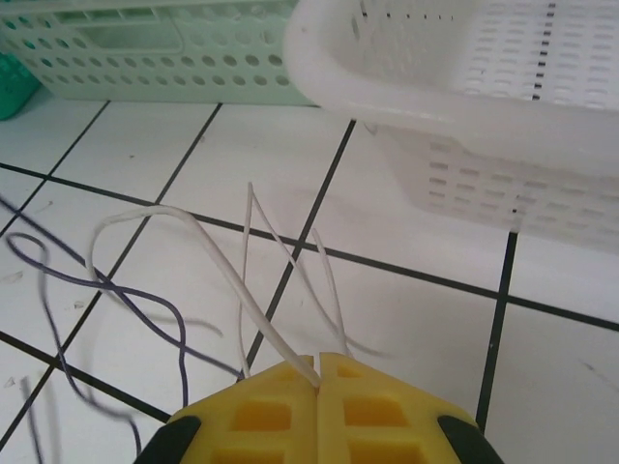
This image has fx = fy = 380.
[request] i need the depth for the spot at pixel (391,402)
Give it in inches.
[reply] 2.8 inches
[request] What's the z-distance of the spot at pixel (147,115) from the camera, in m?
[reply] 0.282 meters
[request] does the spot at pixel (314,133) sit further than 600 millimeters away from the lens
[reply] nope
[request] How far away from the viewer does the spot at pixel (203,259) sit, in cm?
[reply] 21.0 centimeters
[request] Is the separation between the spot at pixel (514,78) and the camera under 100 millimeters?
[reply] nope
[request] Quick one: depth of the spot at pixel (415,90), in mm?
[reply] 97 millimeters
